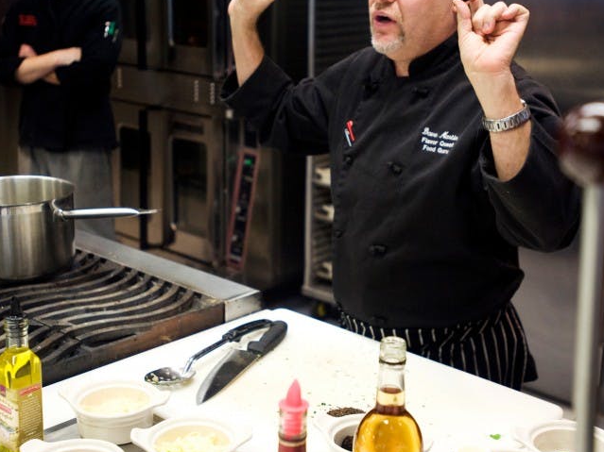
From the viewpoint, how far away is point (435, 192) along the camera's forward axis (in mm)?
1839

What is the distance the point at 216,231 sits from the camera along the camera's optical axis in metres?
4.33

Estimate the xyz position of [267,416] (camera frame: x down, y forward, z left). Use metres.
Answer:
(0.31, 1.44, 0.06)

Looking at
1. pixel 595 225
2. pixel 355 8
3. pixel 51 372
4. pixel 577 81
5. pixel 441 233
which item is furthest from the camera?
pixel 355 8

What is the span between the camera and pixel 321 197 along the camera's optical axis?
419 cm

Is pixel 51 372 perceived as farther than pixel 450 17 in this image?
No

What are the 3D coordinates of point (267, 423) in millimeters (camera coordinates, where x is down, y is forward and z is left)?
(319, 1416, 55)

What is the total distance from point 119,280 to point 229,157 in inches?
87.5

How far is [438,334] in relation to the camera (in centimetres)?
194

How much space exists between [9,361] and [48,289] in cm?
66

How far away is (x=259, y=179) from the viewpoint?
4.15 metres

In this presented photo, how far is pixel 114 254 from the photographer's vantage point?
2.15 m

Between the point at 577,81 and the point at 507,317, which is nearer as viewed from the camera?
the point at 507,317

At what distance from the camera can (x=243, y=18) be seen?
210 centimetres

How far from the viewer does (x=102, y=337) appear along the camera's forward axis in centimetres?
168

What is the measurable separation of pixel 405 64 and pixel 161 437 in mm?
1099

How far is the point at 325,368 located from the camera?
1.62 m

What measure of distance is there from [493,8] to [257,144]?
2.68 metres

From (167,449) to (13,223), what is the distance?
0.76 metres

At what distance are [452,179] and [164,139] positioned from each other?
9.20ft

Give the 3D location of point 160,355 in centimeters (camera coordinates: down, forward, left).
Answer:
(25, 167, 27)

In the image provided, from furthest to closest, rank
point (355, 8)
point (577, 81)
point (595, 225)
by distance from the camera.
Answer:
point (355, 8)
point (577, 81)
point (595, 225)
